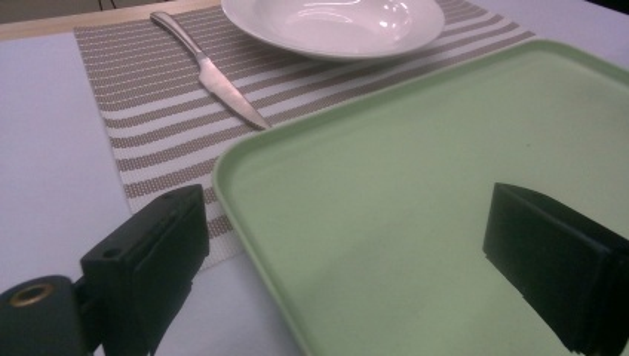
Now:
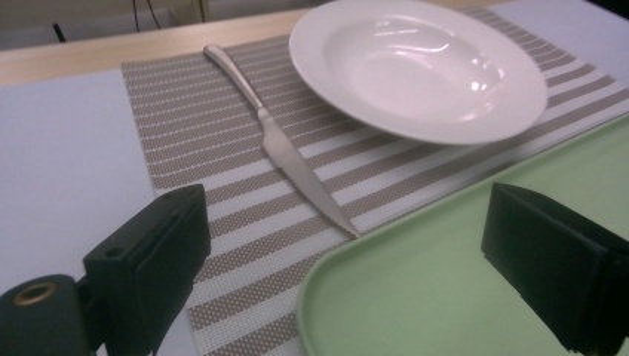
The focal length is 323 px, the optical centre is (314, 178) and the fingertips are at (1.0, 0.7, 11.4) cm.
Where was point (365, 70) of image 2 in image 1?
[294, 23]
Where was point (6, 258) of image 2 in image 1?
out of view
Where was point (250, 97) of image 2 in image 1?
[190, 47]
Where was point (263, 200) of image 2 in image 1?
[196, 116]
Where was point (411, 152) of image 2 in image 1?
[332, 79]
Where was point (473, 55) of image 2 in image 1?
[384, 2]
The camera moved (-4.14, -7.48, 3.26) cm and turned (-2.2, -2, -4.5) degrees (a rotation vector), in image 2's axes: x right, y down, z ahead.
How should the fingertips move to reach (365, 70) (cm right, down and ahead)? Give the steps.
Same point in image 1: (294, 23)
Lens distortion: small
With the camera's turn undone = (294, 23) rotated by (2.2, 2, 4.5) degrees = (318, 7)
Parallax in y = 7 - 70 = -63 px
Pixels from centre = 7 - 178 = -171 px
Depth = (focal length * move down - pixels from centre * move ahead) / parallax = (323 * (-7.48) - (-171) * 3.26) / (-63) = (-2416.04 - (-557.46)) / (-63) = -1858.58 / (-63) = 29.5 cm
Right of the camera = (x - centre x) * depth / focal length = (365 - 314) * 29.5 / 323 = 4.7 cm
Down from the camera = (y - centre y) * depth / focal length = (70 - 178) * 29.5 / 323 = -9.9 cm
From the fingertips = (right, down, depth) - fingertips = (4.7, -9.9, 29.5) - (1.0, 0.7, 11.4) = (3.7, -10.6, 18.1) cm
Between the fingers? no
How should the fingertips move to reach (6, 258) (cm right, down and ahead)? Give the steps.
Same point in image 1: out of view, so can't triangulate
Depth ~ 16.7 cm
Right of the camera ~ -16.1 cm
Down from the camera ~ 4.2 cm
From the fingertips = (right, down, depth) - fingertips = (-16.1, 4.2, 16.7) - (1.0, 0.7, 11.4) = (-17.1, 3.5, 5.3) cm
Between the fingers? no
